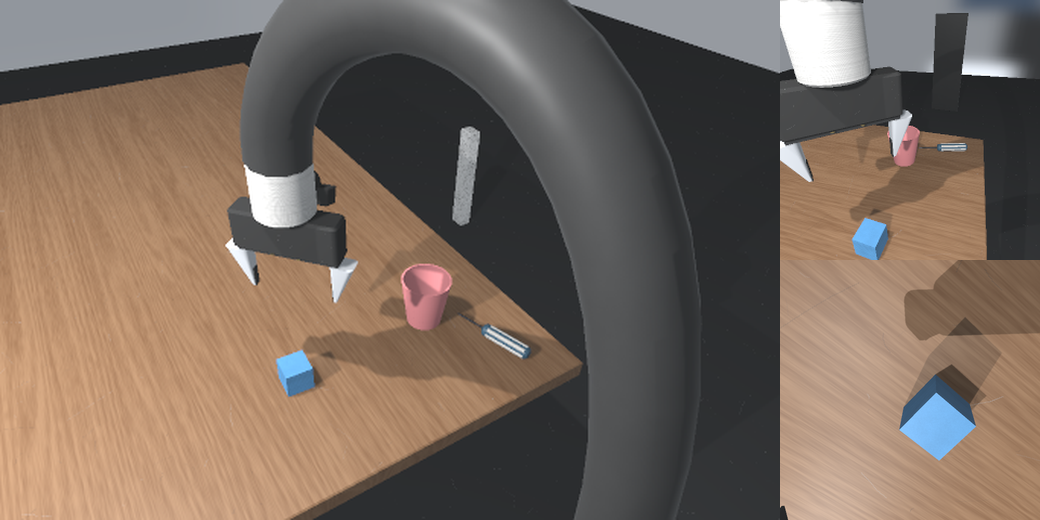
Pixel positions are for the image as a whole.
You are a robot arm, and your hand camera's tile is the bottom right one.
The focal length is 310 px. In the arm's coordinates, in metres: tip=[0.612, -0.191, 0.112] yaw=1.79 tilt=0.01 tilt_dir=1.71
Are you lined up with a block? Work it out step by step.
Block: pixel (937, 418)
Spot straight below the gripper: (936, 393)
Gap right in the picture ≈ 0.000 m
Gap up in the picture ≈ -0.018 m
Picture right, in the arm's axes = (cos(yaw), sin(yaw)) = (cos(1.79), sin(1.79)) = (-0.217, 0.976)
Picture up, in the arm's axes = (-sin(yaw), cos(yaw)) = (-0.976, -0.217)
Move = gap right × picture right + gap up × picture up = 0.000 × (-0.217, 0.976) + (-0.018) × (-0.976, -0.217) = (0.018, 0.004) m
Goal = tip + move = (0.612, -0.191) + (0.018, 0.004) = (0.630, -0.187) m
Length of the move = √(0.018² + 0.004²) = 0.018 m
Lined up (within 0.02 m)? 0.018 < 0.02, so yes
